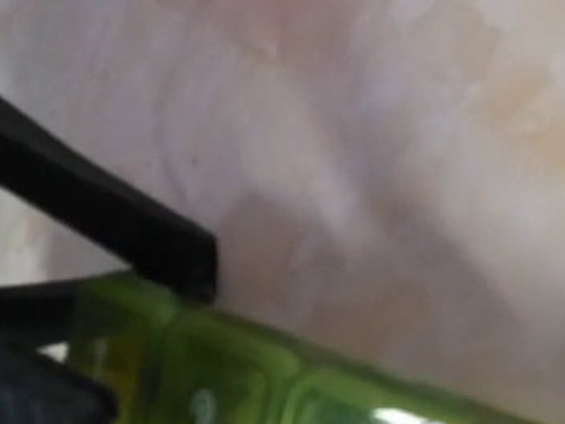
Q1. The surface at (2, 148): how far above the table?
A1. Approximately 4.3 cm.

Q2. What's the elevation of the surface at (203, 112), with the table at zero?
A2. Approximately 0.0 cm.

